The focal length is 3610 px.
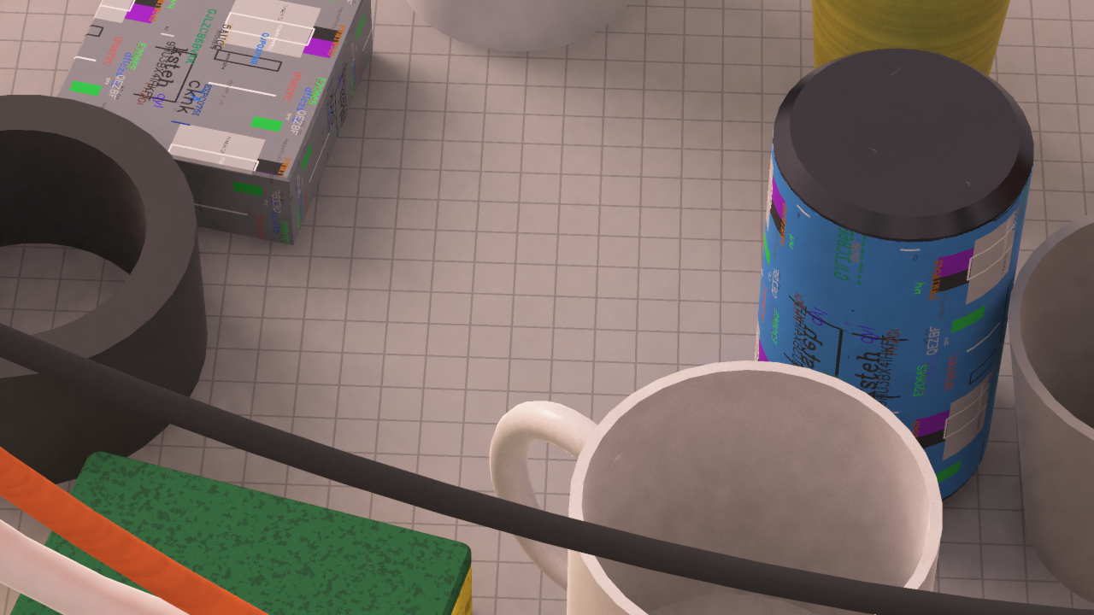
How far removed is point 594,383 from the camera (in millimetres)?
1013

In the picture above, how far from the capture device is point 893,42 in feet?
3.307

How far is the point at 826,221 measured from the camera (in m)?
0.897

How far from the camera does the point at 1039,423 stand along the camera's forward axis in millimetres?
916

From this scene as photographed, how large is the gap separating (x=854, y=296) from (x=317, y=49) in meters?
0.217

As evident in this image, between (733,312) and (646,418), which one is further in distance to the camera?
(733,312)

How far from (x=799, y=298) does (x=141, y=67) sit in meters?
0.231

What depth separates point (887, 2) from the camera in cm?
99.5

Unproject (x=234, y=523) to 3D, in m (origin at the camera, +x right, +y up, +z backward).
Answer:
(-0.082, -0.056, -0.944)

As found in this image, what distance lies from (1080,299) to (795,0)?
19.0cm

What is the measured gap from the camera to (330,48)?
3.466 feet

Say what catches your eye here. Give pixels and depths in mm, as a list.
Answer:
- mug (732, 487): 925 mm
- can (898, 240): 892 mm

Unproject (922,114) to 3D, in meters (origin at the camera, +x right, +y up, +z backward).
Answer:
(0.095, 0.049, -0.913)

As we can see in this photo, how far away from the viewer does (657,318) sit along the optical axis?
1028 millimetres

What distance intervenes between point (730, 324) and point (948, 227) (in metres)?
0.145

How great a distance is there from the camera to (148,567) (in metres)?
0.659

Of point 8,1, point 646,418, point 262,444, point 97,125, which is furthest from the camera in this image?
point 8,1

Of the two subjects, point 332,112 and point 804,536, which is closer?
point 804,536
